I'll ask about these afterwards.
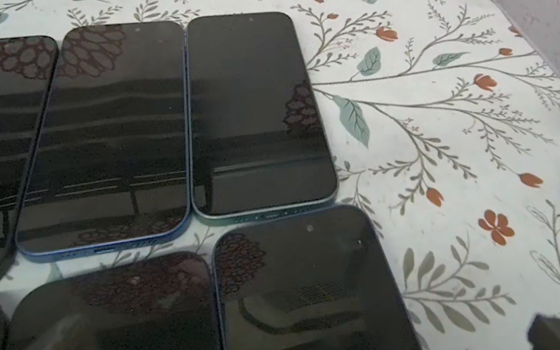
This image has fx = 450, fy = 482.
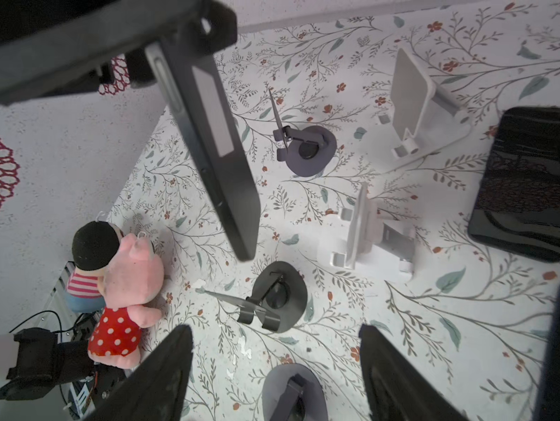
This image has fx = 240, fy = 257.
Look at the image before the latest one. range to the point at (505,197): 0.231 meters
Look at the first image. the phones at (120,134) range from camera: 0.238 meters
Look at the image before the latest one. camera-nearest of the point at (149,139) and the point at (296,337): the point at (296,337)
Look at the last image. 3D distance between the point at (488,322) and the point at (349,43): 0.418 meters
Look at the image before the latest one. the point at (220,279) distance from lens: 0.196 meters
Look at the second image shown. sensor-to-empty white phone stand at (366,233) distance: 0.202 meters
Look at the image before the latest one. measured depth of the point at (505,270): 0.209 meters
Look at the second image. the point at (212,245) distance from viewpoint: 0.415 meters
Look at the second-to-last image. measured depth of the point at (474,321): 0.196 meters
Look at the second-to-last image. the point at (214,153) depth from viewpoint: 0.233 meters
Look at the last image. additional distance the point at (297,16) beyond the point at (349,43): 0.111 meters
